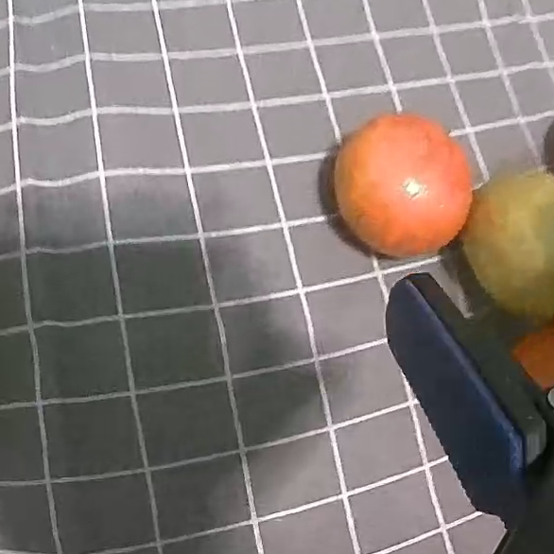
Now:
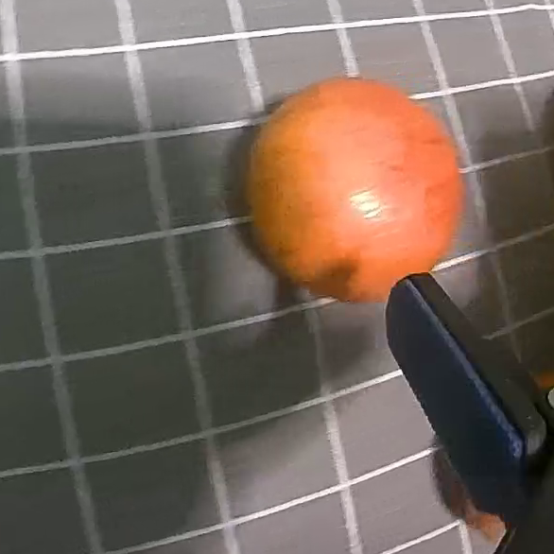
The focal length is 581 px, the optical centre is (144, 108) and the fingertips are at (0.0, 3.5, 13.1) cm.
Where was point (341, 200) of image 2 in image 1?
[395, 191]
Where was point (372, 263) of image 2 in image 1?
[418, 241]
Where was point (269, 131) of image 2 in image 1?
[350, 152]
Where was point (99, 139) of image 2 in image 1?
[237, 163]
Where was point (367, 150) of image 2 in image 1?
[410, 160]
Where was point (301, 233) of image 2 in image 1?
[368, 221]
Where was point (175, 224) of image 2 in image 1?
[289, 219]
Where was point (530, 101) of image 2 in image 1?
[533, 134]
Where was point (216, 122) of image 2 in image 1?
[311, 153]
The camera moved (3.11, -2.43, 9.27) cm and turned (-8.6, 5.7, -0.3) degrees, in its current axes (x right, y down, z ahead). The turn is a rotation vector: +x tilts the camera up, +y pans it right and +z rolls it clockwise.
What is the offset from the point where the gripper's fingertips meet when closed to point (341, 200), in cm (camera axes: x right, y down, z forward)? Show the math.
Match in image 1: (395, 191)
Lens distortion: noticeable, but triangulation still works here
With the camera's turn undone = (395, 191) rotated by (8.6, -5.7, 0.3) degrees = (327, 103)
Disparity in y = 103 - 200 = -97 px
Pixels from centre = 103 - 108 = -5 px
Depth = (focal length × move down - pixels from centre × move ahead) / disparity = (581 × (-2.43) - (-5) × 9.27) / (-97) = (-1411.83 - (-46.35)) / (-97) = -1365.48 / (-97) = 14.1 cm
Right of the camera ≈ 5.0 cm
Down from the camera ≈ 2.3 cm
Offset = (right, down, depth) - fingertips = (5.0, 2.3, 14.1) - (0.0, 3.5, 13.1) = (5.0, -1.2, 1.0) cm
Between the fingers? no
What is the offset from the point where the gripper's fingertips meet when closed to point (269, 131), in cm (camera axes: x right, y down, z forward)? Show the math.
Match in image 1: (350, 152)
Lens distortion: small
With the camera's turn undone = (350, 152) rotated by (8.6, -5.7, 0.3) degrees = (287, 65)
Disparity in y = 65 - 131 = -66 px
Pixels from centre = 65 - 108 = -43 px
Depth = (focal length × move down - pixels from centre × move ahead) / disparity = (581 × (-2.43) - (-43) × 9.27) / (-66) = (-1411.83 - (-398.61)) / (-66) = -1013.22 / (-66) = 15.4 cm
Right of the camera = (x - centre x) × depth / focal length = (269 - 144) × 15.4 / 581 = 3.3 cm
Down from the camera = (y - centre y) × depth / focal length = (131 - 108) × 15.4 / 581 = 0.6 cm
Offset = (right, down, depth) - fingertips = (3.3, 0.6, 15.4) - (0.0, 3.5, 13.1) = (3.3, -2.9, 2.3) cm
Between the fingers? no
